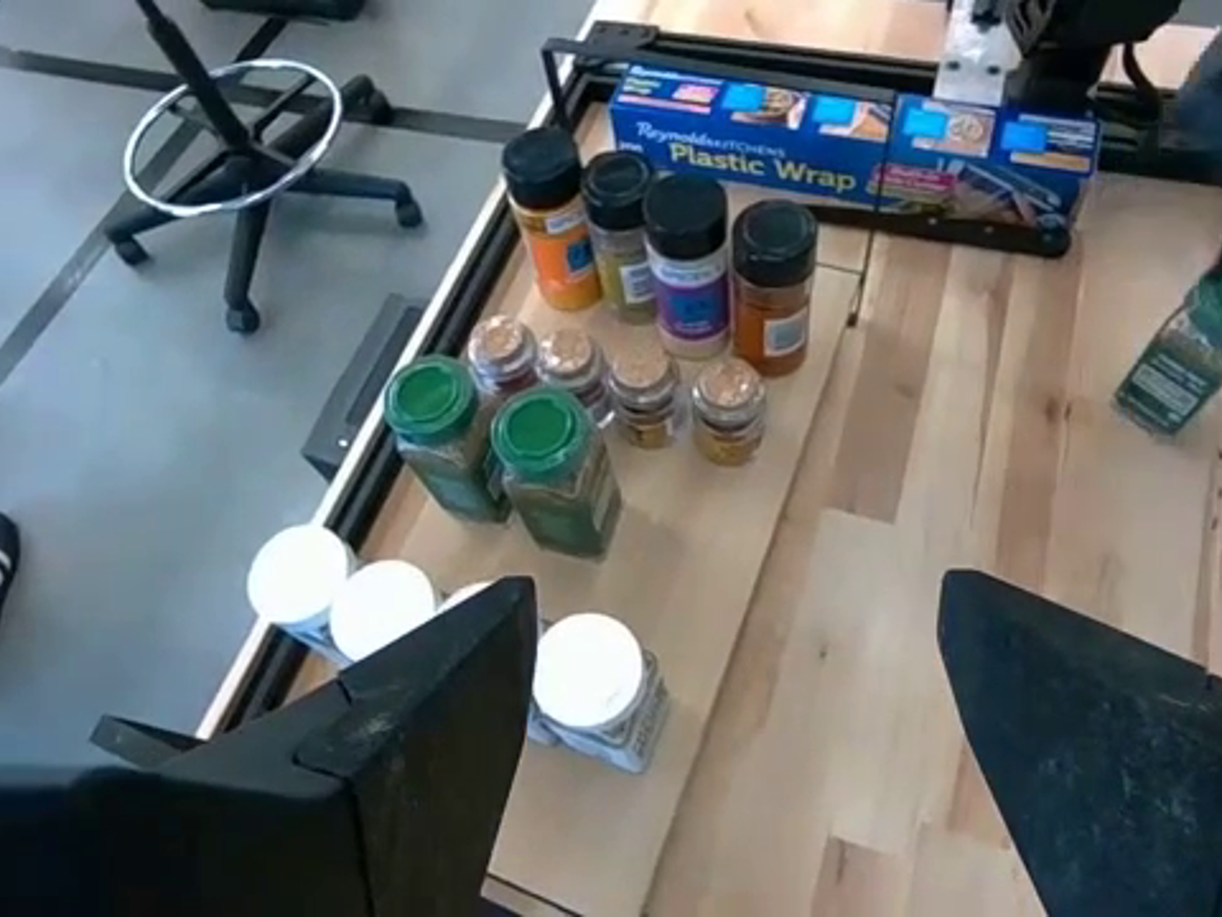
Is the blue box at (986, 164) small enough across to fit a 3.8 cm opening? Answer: No.
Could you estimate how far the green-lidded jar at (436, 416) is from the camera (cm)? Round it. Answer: 39 cm.
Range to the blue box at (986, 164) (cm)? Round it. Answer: 55 cm.
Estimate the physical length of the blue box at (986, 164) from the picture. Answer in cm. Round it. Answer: 34 cm.
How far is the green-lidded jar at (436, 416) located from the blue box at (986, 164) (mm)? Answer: 408 mm.
